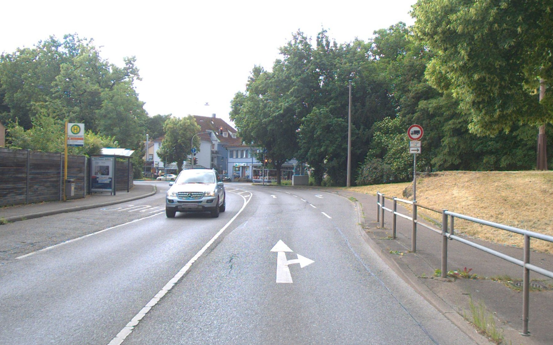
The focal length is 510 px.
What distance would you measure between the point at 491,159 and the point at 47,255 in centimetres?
3833

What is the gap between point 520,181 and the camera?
2103cm

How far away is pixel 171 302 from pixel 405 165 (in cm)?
4383

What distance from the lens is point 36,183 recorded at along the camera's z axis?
826 inches

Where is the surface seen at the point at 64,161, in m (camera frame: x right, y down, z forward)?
(-9.69, -0.49, 23.67)

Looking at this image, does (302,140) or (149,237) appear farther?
(302,140)

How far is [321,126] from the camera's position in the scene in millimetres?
50060

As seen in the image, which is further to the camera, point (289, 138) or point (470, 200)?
point (289, 138)

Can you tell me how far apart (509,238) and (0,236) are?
11.5 meters

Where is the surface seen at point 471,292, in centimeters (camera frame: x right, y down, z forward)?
(246, 145, 638)

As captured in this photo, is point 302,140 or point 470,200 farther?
point 302,140

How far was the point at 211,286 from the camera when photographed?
718 cm

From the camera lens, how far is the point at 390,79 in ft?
179

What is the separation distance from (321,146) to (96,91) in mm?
21817

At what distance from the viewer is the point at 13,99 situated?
70033 mm

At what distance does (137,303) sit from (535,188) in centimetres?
1737

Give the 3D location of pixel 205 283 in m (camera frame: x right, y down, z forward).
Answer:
(-1.01, 1.51, 7.30)

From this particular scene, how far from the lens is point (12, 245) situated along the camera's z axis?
425 inches

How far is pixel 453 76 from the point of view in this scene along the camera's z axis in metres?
11.3

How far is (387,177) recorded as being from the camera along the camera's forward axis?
47978 mm

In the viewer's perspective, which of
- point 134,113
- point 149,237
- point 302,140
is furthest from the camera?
point 302,140

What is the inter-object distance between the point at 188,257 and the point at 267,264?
5.63 ft

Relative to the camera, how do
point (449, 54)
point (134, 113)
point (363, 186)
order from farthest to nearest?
1. point (363, 186)
2. point (134, 113)
3. point (449, 54)
